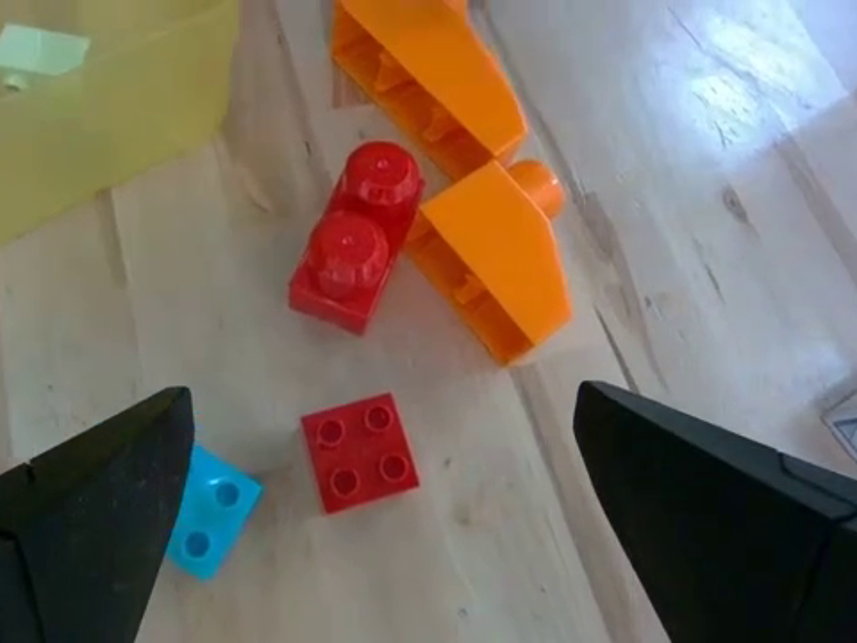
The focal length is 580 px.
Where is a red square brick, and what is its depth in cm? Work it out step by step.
Location: (361, 452)
Edges: (345, 404), (372, 500)
Apparent size = sqrt((372 - 345)**2 + (500 - 404)**2) = 100 px
Physical size ~ 3.1 cm
Distance = focal length * physical size / apparent size = 580 * 3.1 / 100 = 18.0 cm
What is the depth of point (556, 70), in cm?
27.3
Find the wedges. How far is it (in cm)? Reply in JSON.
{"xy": [470, 197], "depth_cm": 20.8}
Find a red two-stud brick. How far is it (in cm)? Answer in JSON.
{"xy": [354, 242], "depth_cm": 19.2}
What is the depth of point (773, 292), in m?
0.242
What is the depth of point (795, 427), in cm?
22.2
